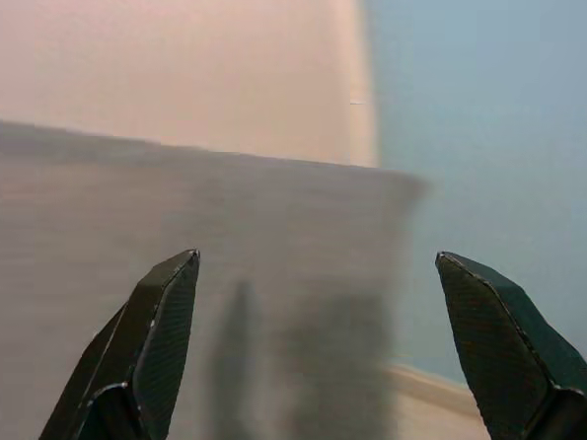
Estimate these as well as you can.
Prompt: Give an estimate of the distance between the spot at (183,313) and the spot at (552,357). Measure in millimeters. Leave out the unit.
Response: 71

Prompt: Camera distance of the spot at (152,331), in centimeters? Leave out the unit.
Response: 7.5

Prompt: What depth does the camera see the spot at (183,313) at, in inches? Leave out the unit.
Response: 3.4

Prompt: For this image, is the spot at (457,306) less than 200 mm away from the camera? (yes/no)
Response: Yes.

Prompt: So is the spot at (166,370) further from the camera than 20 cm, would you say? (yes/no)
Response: No.

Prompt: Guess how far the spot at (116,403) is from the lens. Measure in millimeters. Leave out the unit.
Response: 64

